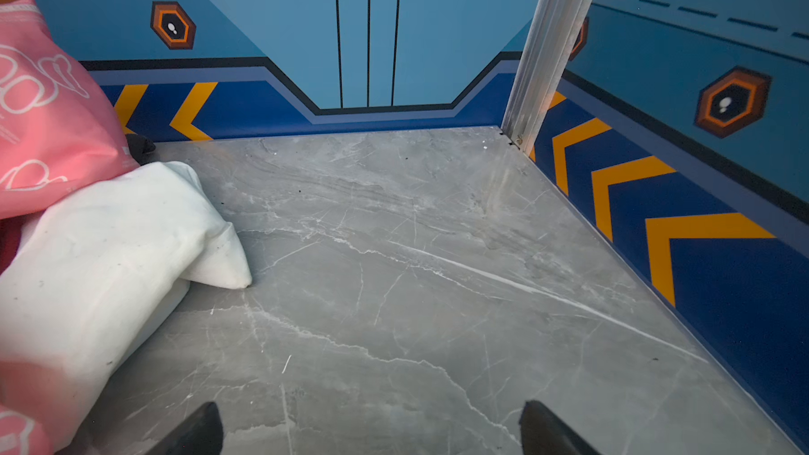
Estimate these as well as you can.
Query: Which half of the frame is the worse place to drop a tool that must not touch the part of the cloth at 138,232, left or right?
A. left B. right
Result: A
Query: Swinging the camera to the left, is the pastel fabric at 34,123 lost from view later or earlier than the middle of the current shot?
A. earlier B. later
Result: B
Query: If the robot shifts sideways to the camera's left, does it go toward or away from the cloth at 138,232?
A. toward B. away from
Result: A
